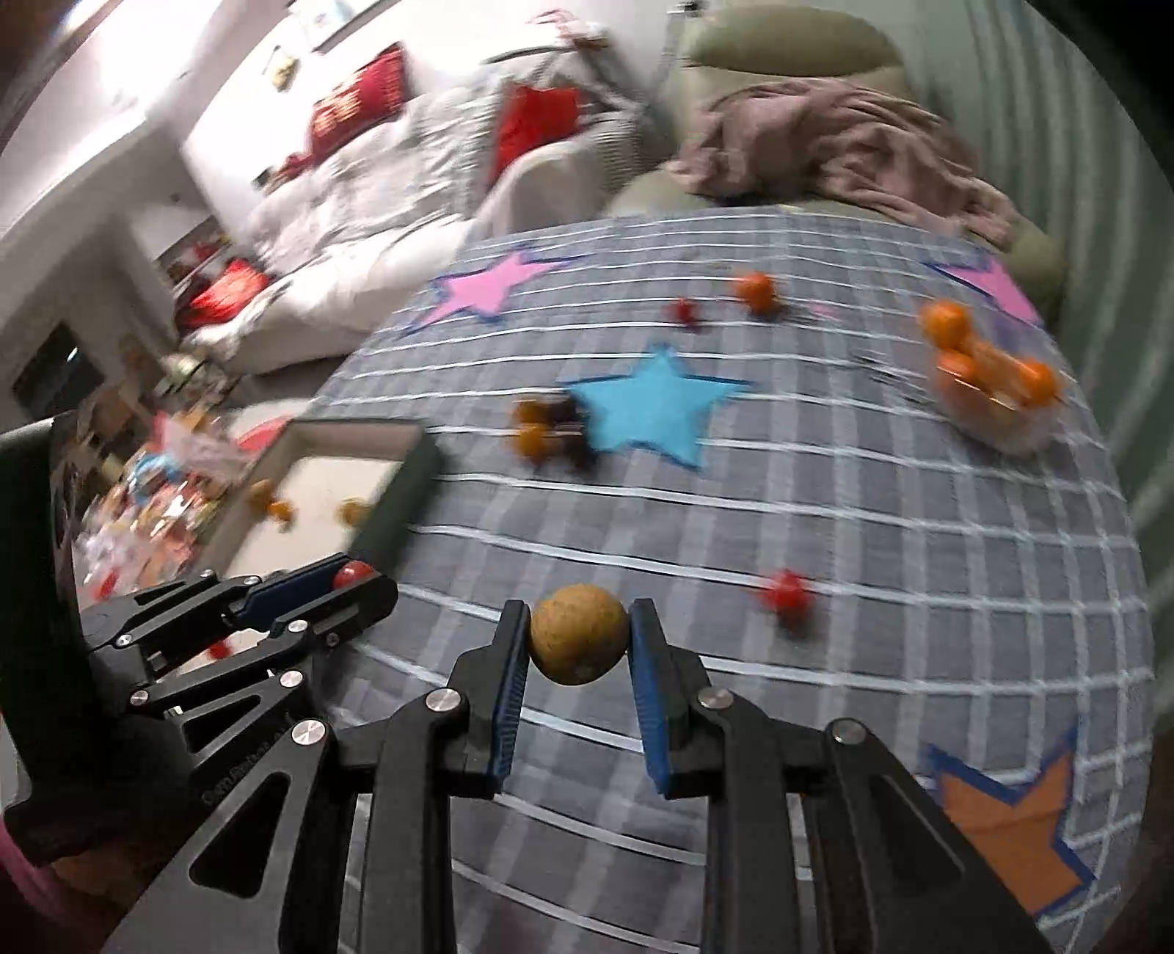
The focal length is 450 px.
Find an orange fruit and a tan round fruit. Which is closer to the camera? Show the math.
Orange fruit: pixel (943, 319), depth ≈ 19.7 cm
Tan round fruit: pixel (580, 624), depth ≈ 10.7 cm
Depths: 10.7 < 19.7
Answer: tan round fruit
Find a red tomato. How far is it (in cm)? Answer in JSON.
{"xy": [352, 571], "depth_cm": 16.6}
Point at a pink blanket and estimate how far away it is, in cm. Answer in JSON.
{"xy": [748, 150], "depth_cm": 60.6}
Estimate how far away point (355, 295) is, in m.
1.23
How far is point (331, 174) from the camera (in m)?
1.47
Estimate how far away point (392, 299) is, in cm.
119.3
